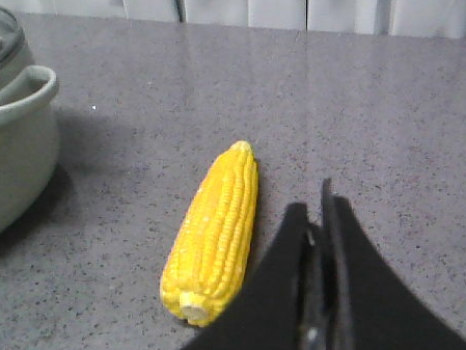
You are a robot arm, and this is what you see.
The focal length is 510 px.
How wide must the gripper open to fit around the corn at (204, 268)? (Unit: cm) Leave out the unit. 4.9
